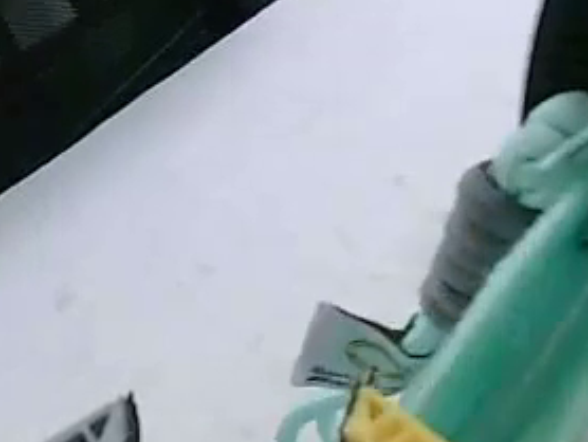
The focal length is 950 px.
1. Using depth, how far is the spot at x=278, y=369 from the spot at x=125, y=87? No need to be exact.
That's roughly 16 inches.
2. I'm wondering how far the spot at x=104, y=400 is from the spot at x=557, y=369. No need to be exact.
Just about 10 inches.
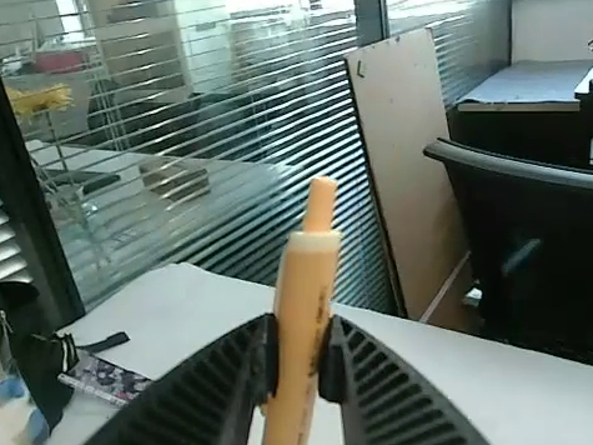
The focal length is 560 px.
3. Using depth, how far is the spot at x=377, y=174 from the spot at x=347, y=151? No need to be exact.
That's roughly 5 inches.
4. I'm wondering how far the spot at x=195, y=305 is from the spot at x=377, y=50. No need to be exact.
Just about 26 inches.
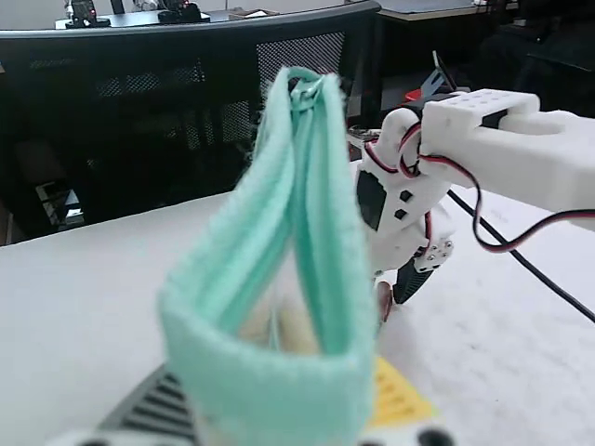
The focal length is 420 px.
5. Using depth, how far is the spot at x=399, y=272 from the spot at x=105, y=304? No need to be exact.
That's roughly 10 inches.
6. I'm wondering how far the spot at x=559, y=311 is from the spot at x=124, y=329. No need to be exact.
Just about 14 inches.
